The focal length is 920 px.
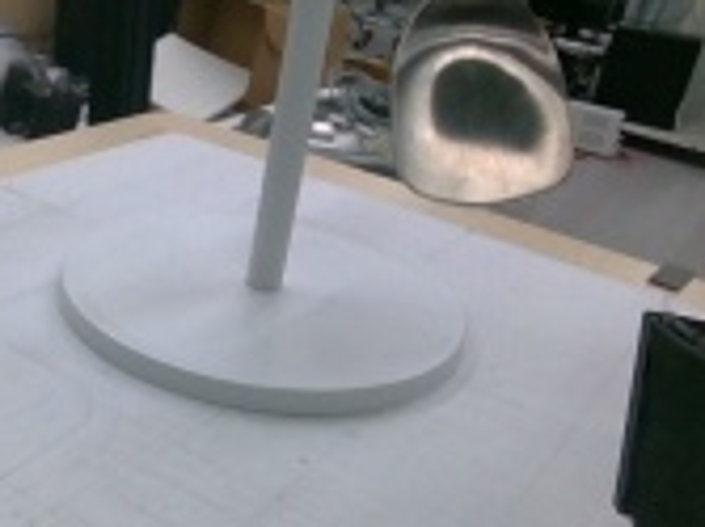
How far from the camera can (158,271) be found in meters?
0.471

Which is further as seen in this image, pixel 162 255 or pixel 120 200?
pixel 120 200

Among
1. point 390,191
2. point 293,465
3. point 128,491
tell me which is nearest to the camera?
point 128,491

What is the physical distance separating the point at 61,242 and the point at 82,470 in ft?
0.685

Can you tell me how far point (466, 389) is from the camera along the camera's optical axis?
1.447 ft

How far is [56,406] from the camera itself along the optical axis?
1.190 feet

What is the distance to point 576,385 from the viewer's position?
466 mm

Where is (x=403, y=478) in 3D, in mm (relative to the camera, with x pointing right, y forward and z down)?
(19, 366, 85)

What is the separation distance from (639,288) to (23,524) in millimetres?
430

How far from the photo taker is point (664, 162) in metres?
3.583

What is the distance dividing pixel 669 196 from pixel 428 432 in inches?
117.94

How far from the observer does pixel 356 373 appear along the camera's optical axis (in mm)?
411

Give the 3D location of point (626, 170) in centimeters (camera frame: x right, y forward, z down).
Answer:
(92.7, 338.3, -31.4)

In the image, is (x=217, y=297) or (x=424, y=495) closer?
(x=424, y=495)

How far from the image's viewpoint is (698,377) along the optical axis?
9.6 centimetres

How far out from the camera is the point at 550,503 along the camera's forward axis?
37.1 centimetres

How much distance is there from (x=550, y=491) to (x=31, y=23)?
3304 mm

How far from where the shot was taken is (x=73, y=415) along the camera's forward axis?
35.9 centimetres

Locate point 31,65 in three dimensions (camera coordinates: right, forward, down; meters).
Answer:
(-0.923, 2.565, -0.573)

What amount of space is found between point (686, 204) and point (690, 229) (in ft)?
0.829

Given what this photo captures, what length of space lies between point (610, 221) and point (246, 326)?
8.434 ft

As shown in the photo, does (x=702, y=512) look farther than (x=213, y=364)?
No

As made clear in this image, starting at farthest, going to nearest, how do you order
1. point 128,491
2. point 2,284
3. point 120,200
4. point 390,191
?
point 390,191, point 120,200, point 2,284, point 128,491
